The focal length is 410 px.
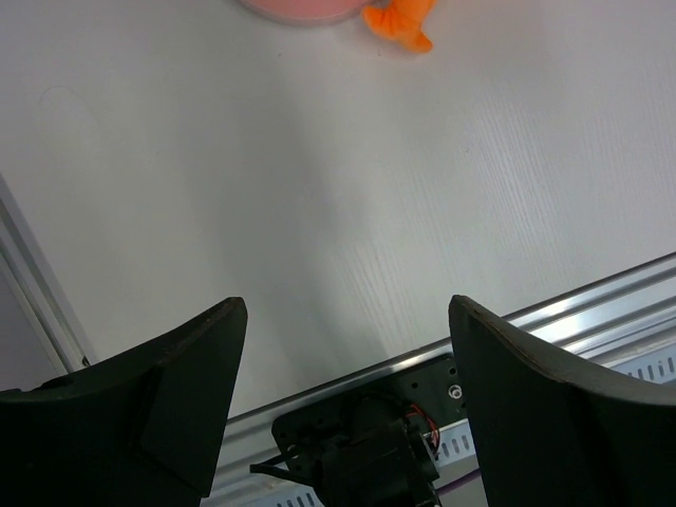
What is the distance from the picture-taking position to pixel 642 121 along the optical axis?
0.38 metres

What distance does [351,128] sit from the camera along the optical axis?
14.51 inches

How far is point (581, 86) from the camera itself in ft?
1.22

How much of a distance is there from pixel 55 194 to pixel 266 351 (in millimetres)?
238

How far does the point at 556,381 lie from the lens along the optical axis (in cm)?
7.3

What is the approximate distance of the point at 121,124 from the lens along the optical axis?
1.175 feet

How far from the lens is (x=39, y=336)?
393 millimetres

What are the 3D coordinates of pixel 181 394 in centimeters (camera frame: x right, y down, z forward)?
(-3.7, 3.2, 9.3)

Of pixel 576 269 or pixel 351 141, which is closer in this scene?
pixel 351 141

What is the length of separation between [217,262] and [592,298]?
1.210 feet

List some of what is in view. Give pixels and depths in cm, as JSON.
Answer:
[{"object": "aluminium base rail", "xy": [592, 306], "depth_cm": 41.0}]

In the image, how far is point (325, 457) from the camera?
0.31 metres

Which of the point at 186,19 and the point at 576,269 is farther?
the point at 576,269

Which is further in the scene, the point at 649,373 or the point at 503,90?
the point at 649,373

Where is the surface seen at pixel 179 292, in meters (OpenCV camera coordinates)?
(-0.155, 0.036, 0.387)

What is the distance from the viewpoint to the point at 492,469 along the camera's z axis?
0.10 metres

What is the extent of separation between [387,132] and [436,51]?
0.08 m

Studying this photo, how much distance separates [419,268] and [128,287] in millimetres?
275
